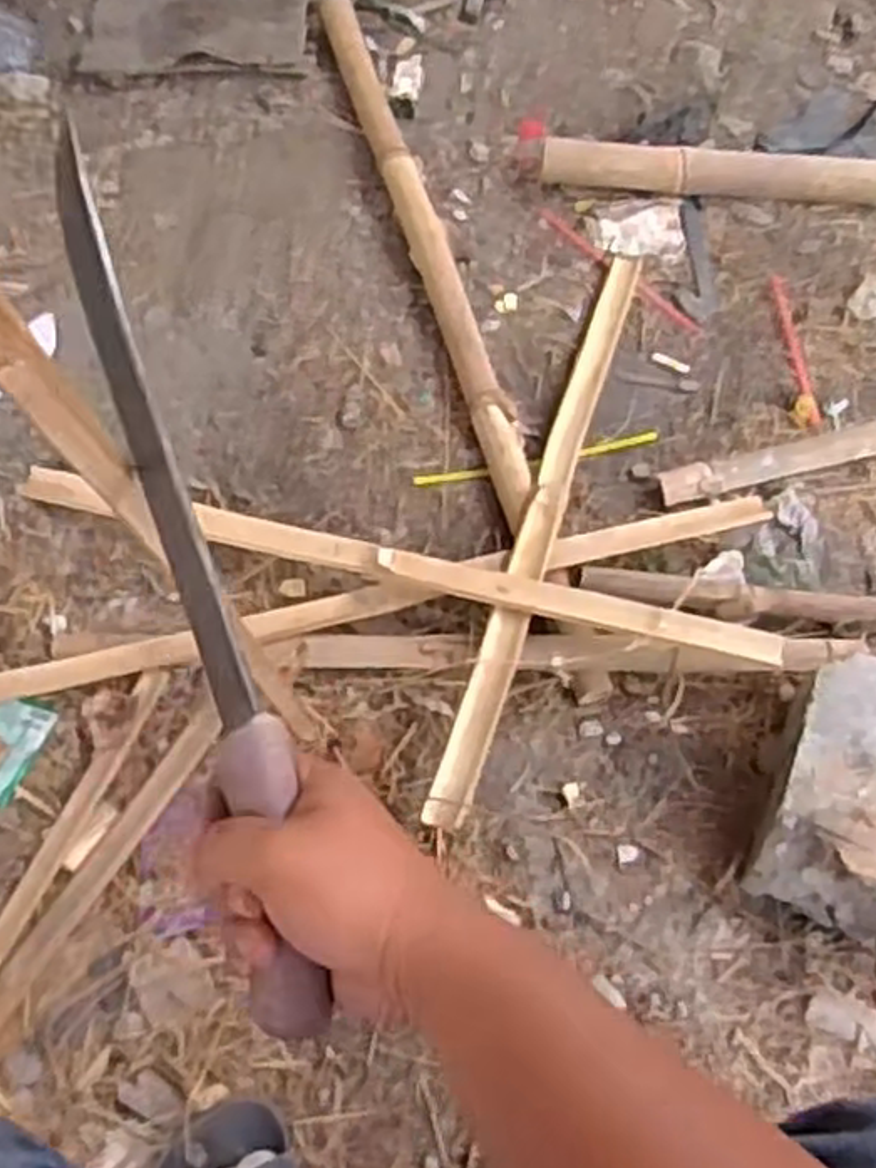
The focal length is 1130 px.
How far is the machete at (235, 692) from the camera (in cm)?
48.3
